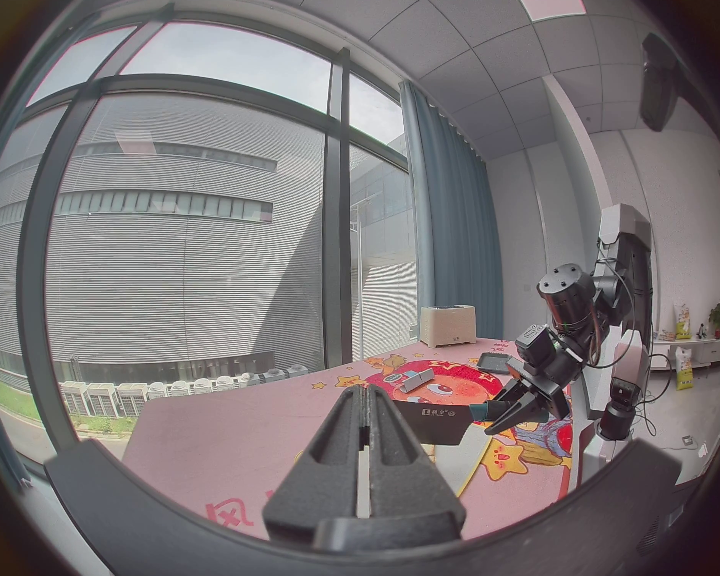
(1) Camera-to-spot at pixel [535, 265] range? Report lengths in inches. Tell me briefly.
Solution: I'd estimate 81.7 inches.
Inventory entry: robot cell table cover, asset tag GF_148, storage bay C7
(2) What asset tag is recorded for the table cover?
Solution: GF_148
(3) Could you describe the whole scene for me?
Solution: A black robot arm reaches over a table with a pink cartoon-patterned cover, holding a wide dark blade. Tall windows on the left look out on a grey building with a row of outdoor units along its base. A blue curtain hangs beside the glass, and the room has pale walls and a tiled ceiling.
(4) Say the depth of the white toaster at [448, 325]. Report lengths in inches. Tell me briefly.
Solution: It's 30.0 inches away.
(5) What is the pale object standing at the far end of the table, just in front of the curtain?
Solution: It looks like a cream-white toaster.
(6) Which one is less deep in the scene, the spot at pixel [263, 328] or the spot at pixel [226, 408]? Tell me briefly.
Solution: The spot at pixel [226, 408] is in front.
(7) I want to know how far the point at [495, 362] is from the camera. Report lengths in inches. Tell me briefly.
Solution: 20.9 inches, roughly.
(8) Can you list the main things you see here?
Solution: Robot arm, gripper, knife, toaster, table, curtain, large window
